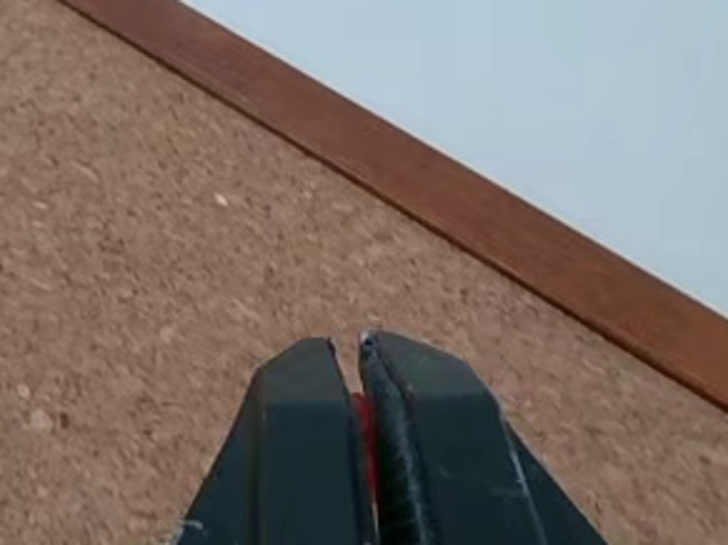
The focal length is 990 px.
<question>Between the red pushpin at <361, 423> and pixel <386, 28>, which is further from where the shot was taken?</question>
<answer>Pixel <386, 28></answer>
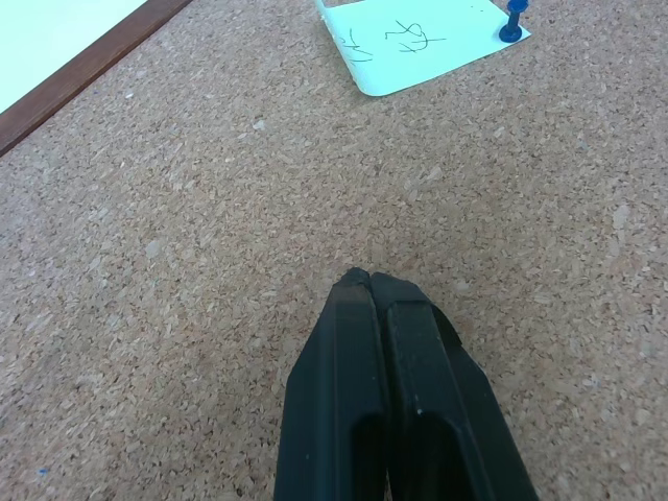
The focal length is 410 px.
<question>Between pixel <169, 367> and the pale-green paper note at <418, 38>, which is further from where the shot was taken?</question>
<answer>The pale-green paper note at <418, 38></answer>
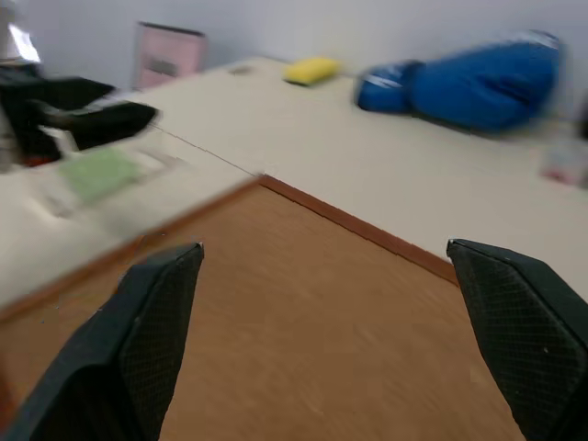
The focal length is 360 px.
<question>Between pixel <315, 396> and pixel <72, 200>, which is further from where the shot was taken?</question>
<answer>Pixel <72, 200></answer>
